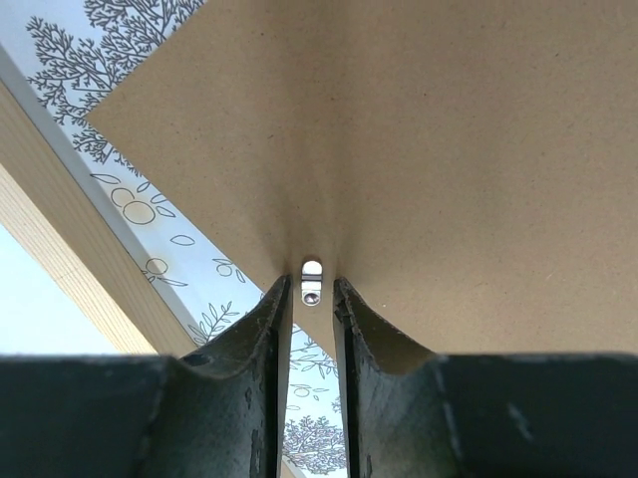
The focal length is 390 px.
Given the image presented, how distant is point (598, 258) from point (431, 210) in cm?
7.1

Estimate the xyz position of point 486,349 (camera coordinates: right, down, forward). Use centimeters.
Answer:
(7.7, 4.9, 17.6)

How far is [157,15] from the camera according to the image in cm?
10.5

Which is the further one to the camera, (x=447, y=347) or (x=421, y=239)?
(x=447, y=347)

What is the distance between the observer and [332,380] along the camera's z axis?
19.1 cm

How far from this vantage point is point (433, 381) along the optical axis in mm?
33

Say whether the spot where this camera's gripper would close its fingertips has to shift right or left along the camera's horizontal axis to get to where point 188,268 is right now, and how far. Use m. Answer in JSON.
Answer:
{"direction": "left", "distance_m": 0.048}

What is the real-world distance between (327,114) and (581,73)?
0.244ft

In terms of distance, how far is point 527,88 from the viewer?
11.4 centimetres

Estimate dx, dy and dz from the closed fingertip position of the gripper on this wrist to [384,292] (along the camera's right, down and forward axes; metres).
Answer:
(0.029, 0.003, 0.008)

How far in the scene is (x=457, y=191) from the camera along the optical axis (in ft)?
0.43

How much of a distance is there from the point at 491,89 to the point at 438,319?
3.69 inches

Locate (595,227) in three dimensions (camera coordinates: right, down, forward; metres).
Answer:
(0.101, -0.005, 0.140)

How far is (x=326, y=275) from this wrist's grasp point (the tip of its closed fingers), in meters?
0.008

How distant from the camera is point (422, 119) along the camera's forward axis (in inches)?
4.70

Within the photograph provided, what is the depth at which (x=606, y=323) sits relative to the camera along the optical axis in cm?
16.7

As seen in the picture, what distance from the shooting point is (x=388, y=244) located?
14.5 centimetres

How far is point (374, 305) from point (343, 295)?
0.04 m

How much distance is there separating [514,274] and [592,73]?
0.07m

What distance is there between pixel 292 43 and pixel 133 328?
0.366 ft

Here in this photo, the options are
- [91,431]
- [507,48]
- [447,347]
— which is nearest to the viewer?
[91,431]

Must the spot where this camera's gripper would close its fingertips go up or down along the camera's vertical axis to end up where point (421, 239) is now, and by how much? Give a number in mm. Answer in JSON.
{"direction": "up", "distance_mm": 18}

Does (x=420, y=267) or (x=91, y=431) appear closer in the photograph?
(x=91, y=431)

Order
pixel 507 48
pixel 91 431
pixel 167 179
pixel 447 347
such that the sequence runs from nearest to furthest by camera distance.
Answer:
pixel 91 431 → pixel 507 48 → pixel 167 179 → pixel 447 347

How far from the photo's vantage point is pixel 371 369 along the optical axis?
0.07 meters

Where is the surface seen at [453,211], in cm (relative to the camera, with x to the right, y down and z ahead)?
(4.8, -1.0, 13.7)
